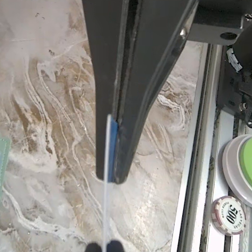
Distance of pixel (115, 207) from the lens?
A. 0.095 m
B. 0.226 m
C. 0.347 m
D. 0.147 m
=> C
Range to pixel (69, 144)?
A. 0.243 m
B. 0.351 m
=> B
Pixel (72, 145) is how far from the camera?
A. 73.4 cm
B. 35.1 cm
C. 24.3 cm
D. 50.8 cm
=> B
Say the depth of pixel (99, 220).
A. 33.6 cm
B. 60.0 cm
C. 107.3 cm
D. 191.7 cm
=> A
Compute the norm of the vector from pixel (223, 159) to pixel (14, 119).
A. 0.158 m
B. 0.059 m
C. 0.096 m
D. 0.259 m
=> D
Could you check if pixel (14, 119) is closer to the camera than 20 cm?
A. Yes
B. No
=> B
